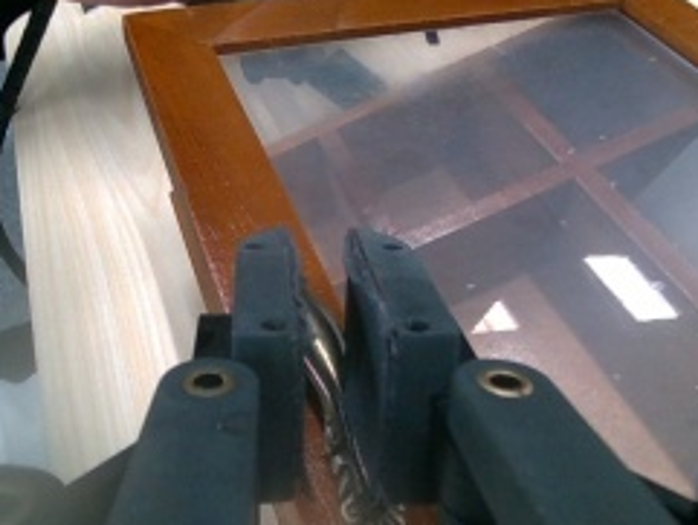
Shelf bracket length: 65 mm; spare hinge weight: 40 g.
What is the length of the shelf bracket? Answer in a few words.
65 mm

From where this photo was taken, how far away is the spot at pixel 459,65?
238 mm

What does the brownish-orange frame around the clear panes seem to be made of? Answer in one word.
Wood

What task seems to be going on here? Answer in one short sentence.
The gripper seems to be grasping a handle to open a cabinet door.

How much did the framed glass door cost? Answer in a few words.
Can't tell from the photo.

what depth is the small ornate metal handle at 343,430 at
101 mm

